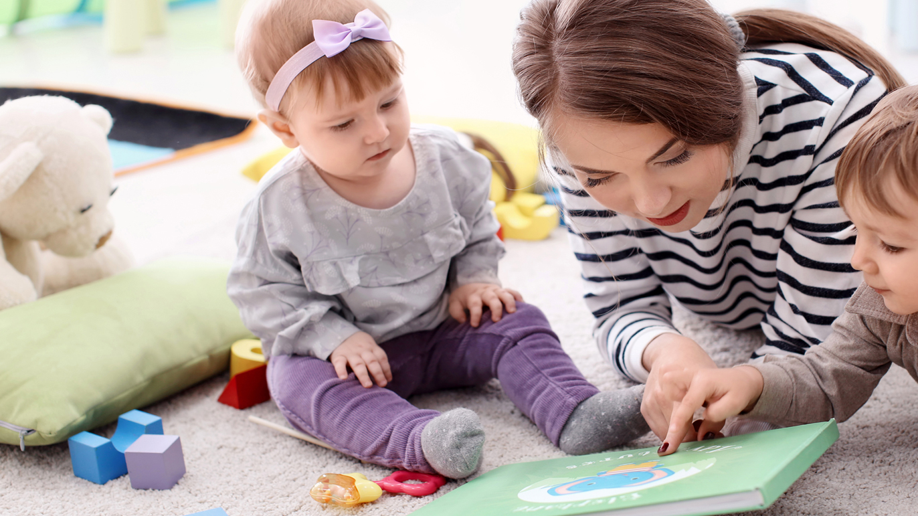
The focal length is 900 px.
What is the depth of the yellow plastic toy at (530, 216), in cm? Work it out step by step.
Opposite edges: (493, 210), (559, 210)
Physical size: about 11.4 cm
Size in the image = 559 - 493 = 66 px
Depth = focal length * physical size / size in the image = 900 * 11.4 / 66 = 155.5 cm
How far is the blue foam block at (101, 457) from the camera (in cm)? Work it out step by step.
Opposite edges: (70, 458), (124, 458)
Physical size: about 5.5 cm
Size in the image = 124 - 70 = 54 px
Depth = focal length * physical size / size in the image = 900 * 5.5 / 54 = 91.7 cm
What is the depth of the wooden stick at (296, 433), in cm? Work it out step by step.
Opposite edges: (247, 416), (334, 448)
Physical size: about 10.3 cm
Size in the image = sqrt((334 - 247)^2 + (448 - 416)^2) = 93 px
Depth = focal length * physical size / size in the image = 900 * 10.3 / 93 = 99.7 cm
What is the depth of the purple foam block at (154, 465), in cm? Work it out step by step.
Opposite edges: (126, 461), (184, 461)
Physical size: about 5.9 cm
Size in the image = 184 - 126 = 58 px
Depth = focal length * physical size / size in the image = 900 * 5.9 / 58 = 91.6 cm
